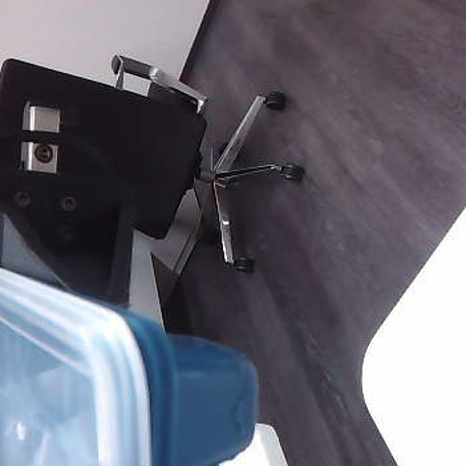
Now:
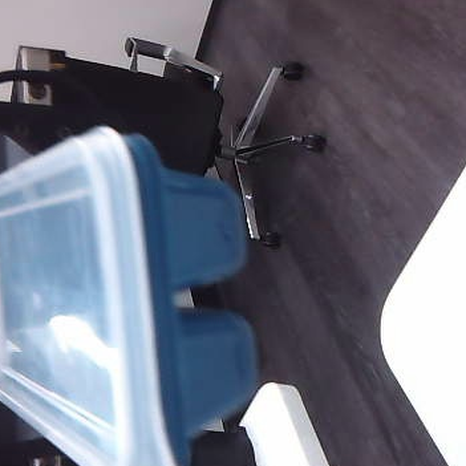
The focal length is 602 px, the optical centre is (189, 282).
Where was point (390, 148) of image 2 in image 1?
[368, 184]
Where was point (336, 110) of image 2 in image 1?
[316, 143]
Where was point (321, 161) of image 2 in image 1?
[299, 191]
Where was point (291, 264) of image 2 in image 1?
[264, 291]
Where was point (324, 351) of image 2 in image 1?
[292, 379]
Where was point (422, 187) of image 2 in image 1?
[397, 225]
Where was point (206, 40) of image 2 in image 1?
[191, 61]
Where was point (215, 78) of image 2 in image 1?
[199, 102]
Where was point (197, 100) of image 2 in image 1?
[180, 123]
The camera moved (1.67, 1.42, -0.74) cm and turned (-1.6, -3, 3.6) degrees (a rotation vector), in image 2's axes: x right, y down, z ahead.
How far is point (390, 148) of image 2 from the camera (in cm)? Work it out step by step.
Match in image 1: (368, 184)
Lens distortion: small
With the camera's turn undone = (368, 184) rotated by (1.6, 3, -3.6) degrees = (397, 153)
Parallax in x = 397 - 390 = 7 px, too small to triangulate
Depth ≈ 166.8 cm
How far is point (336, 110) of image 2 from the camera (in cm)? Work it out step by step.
Match in image 1: (316, 143)
Lens distortion: small
With the camera's turn undone = (316, 143) rotated by (1.6, 3, -3.6) degrees = (341, 114)
Parallax in x = 341 - 336 = 5 px, too small to triangulate
Depth ≈ 197.0 cm
